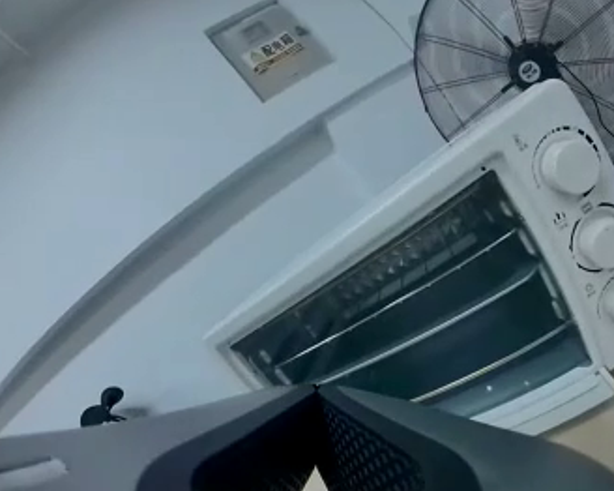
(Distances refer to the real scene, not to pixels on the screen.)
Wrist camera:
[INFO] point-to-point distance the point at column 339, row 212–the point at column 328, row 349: 104.8 centimeters
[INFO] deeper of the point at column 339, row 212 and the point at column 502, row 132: The point at column 339, row 212
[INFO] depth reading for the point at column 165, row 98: 115.5 centimeters
